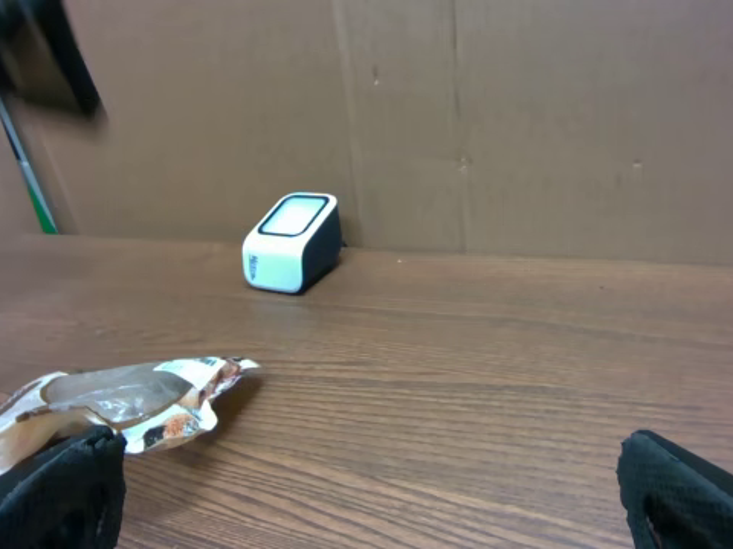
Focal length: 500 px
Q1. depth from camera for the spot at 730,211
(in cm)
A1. 50.9 centimetres

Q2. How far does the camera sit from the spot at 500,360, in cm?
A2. 42.9 centimetres

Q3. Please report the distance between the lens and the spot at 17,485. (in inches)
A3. 2.8 inches

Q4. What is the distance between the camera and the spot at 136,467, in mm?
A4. 366 millimetres

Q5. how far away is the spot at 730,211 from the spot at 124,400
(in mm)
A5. 597 millimetres

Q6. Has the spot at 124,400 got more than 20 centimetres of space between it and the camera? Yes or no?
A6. Yes

